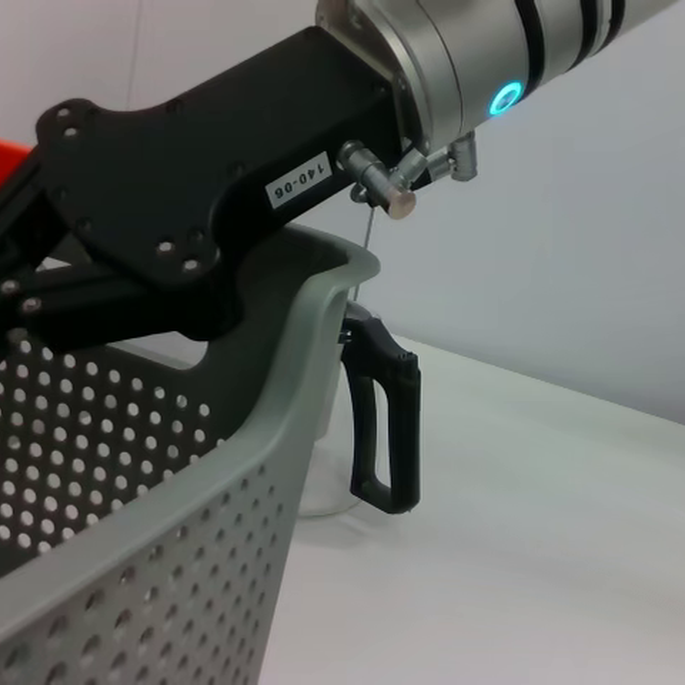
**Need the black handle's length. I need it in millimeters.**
108

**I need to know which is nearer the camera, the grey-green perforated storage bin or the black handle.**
grey-green perforated storage bin

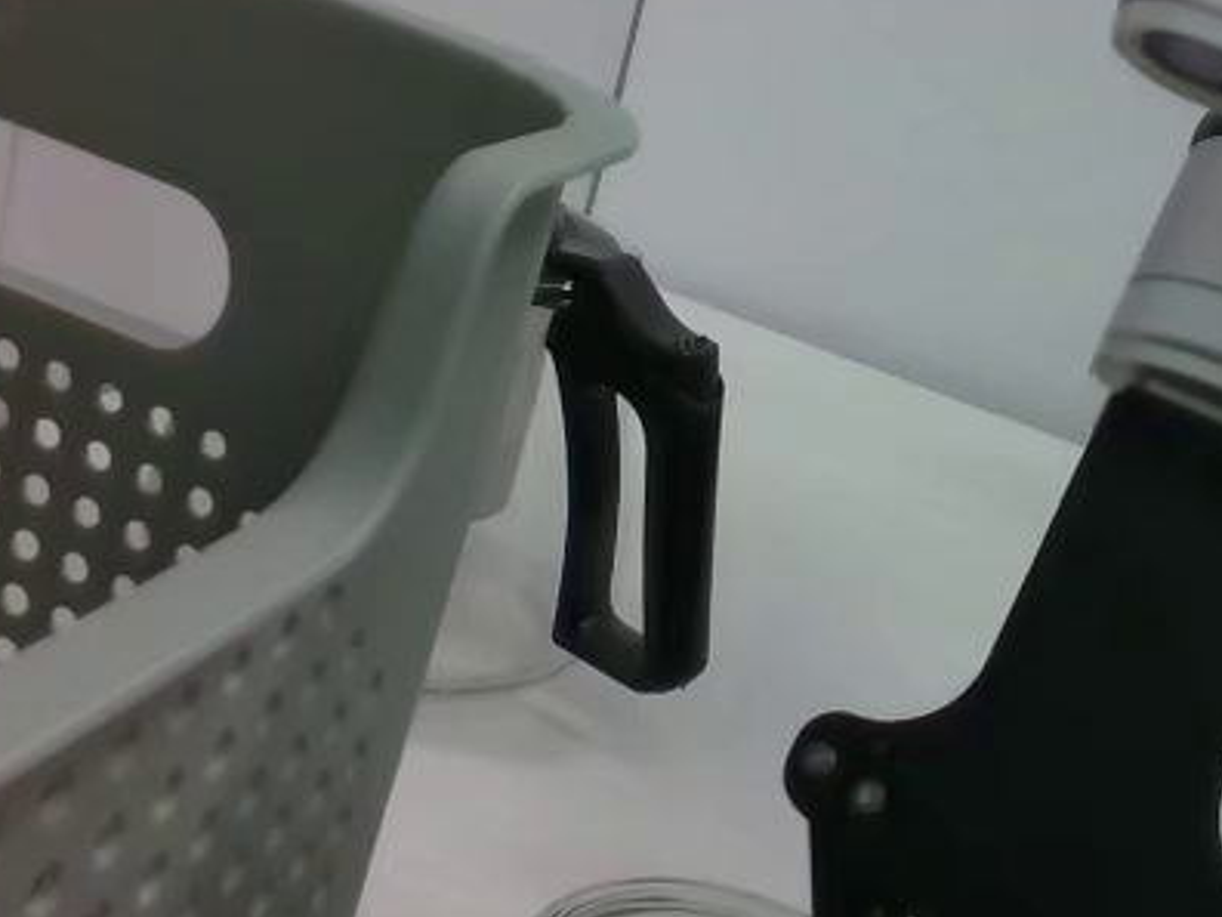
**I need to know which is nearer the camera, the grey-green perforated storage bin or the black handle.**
grey-green perforated storage bin

